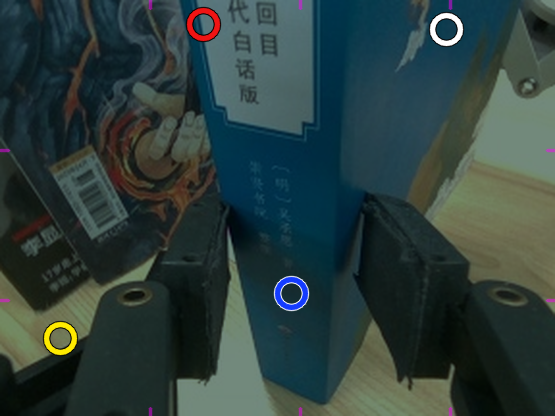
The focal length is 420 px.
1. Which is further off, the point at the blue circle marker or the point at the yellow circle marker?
The point at the yellow circle marker.
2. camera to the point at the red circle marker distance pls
6.2cm.
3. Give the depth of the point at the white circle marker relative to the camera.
9.9cm.
